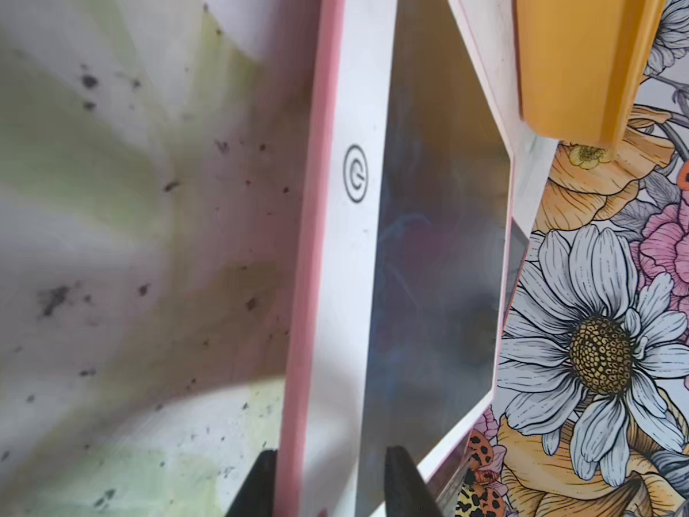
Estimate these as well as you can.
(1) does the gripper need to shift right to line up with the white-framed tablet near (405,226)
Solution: Yes
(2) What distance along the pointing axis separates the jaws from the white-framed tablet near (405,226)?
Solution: 4.9 cm.
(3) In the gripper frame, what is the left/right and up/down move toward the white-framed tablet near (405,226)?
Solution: 2.1 cm to the right / 4.1 cm up.
